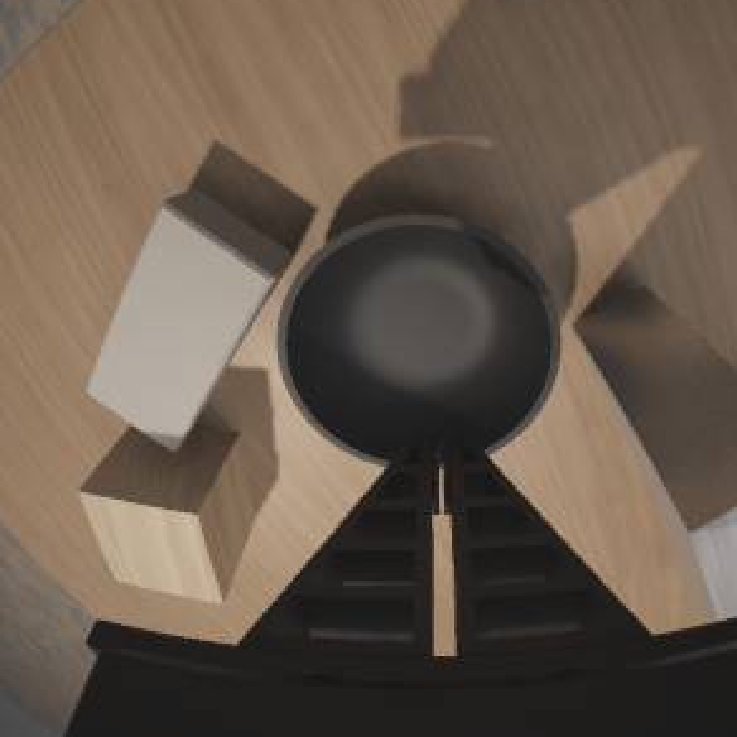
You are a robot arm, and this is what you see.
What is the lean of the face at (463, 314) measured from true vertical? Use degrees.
90°.
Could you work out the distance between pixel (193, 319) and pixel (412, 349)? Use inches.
3 inches.
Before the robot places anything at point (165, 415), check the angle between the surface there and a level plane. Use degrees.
0°.
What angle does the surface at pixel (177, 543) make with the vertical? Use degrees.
90°.
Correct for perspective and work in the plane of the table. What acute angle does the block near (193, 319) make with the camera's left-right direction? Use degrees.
56°.
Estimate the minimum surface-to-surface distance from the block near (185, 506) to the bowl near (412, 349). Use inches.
2 inches.
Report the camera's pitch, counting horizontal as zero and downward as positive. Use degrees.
61°.
